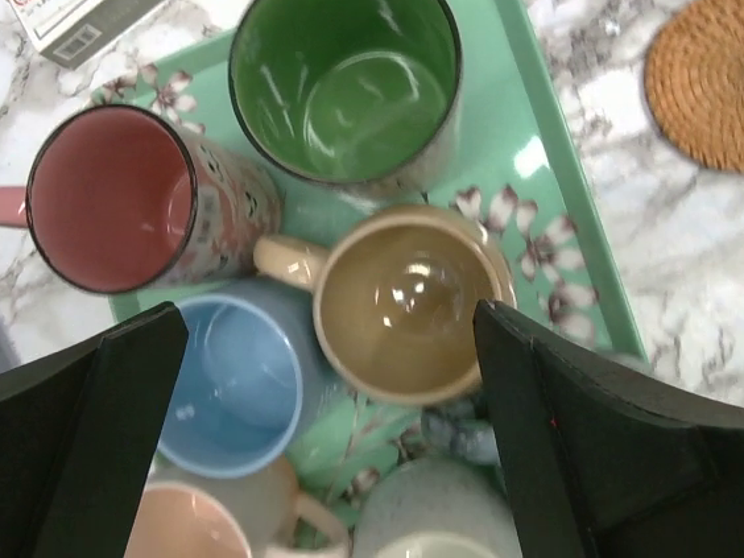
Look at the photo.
Is the pale blue mug located at 256,383 still farther away than 14 cm along the line the tool tip is pointing? Write 1 for yes and 0 for no.
0
Which of the glazed tan ceramic mug located at 399,286 or the mint-green floral tray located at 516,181 is nearest the gripper's fingertips? Answer in a sentence.
The hand is nearer to either the glazed tan ceramic mug located at 399,286 or the mint-green floral tray, and that one is the glazed tan ceramic mug.
Quick sanity check: is the pink ghost-print mug located at 132,202 closer than 30 cm to the end effector tips? Write 1 for yes and 0 for no.
1
how far sideways is the pale blue mug located at 256,383 from the tool tip
(Unit: cm) Answer in a sentence.
The horizontal offset in the image from the tool tip to the pale blue mug located at 256,383 is 5.4 cm to the left.
